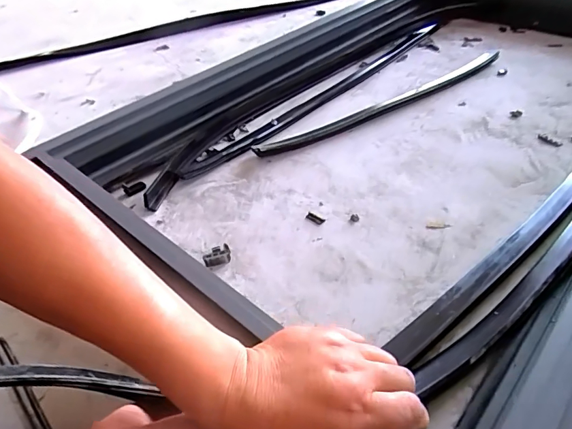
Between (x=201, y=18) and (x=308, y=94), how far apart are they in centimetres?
50.6

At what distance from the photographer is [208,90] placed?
676mm

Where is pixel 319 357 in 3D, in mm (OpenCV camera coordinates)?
(21, 91, 272)

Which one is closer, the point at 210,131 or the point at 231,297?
the point at 231,297

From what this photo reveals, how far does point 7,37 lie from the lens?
56.19 inches

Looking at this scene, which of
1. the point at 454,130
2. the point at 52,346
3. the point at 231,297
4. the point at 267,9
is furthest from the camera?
the point at 267,9

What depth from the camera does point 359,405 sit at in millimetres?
250

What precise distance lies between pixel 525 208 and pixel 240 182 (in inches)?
14.47

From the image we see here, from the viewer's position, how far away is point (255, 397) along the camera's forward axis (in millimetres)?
257

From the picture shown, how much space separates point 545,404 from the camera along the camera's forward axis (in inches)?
11.19

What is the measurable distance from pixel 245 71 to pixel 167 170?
0.241 meters

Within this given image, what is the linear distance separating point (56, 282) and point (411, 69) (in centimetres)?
77.6

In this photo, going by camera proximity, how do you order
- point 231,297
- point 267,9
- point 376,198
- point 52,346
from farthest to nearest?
point 267,9, point 376,198, point 52,346, point 231,297

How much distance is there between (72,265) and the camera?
0.239 metres

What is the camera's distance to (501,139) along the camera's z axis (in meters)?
0.650

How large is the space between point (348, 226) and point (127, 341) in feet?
1.065

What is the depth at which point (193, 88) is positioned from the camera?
666 millimetres

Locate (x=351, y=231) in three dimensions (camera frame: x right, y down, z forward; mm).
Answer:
(78, 21, 511)

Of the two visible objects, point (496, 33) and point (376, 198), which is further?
point (496, 33)

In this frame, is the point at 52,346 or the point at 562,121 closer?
the point at 52,346

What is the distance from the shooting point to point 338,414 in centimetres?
24.8

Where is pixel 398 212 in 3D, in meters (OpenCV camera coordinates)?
(0.139, -0.002, 0.530)

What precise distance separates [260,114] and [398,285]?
1.330 ft
